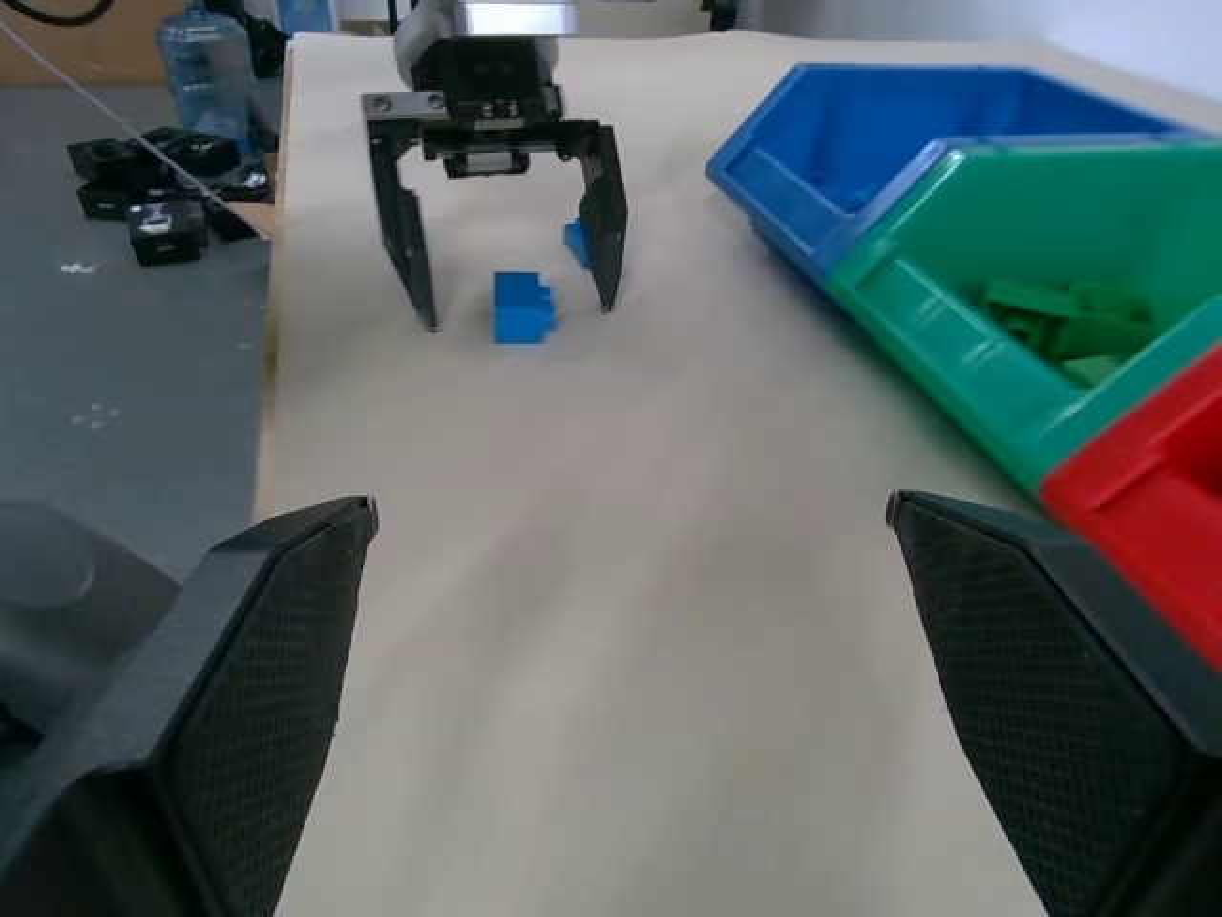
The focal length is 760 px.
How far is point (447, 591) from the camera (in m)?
0.20
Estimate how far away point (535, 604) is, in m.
0.20
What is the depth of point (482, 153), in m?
0.31
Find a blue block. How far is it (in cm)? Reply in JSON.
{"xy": [524, 310], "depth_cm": 28.5}
